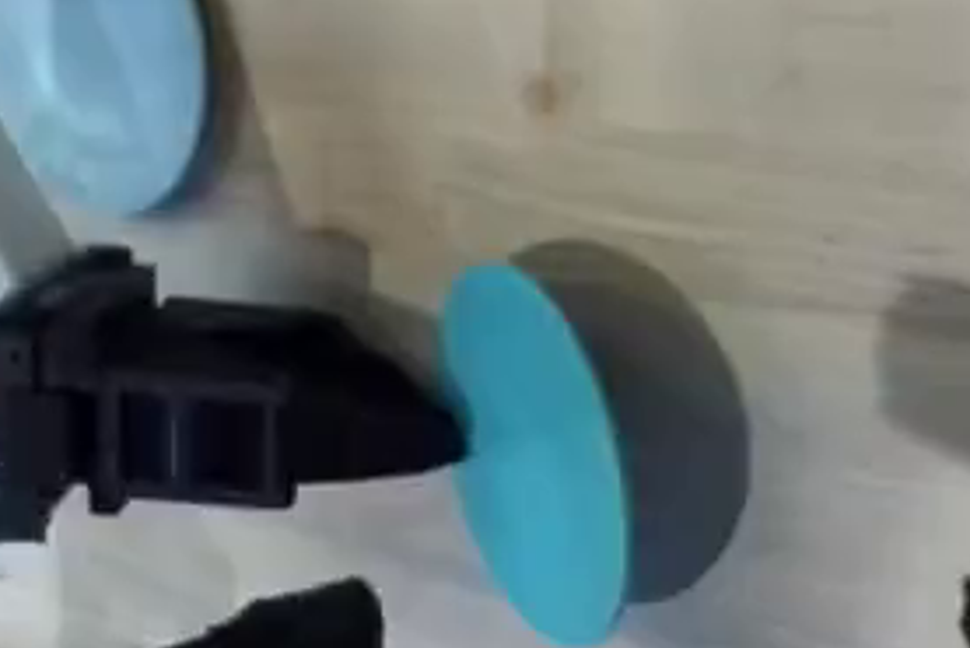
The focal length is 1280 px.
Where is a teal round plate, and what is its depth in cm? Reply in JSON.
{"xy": [544, 467], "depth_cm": 36.4}
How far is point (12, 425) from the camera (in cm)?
33.8
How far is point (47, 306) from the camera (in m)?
0.34
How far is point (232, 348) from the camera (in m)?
0.38
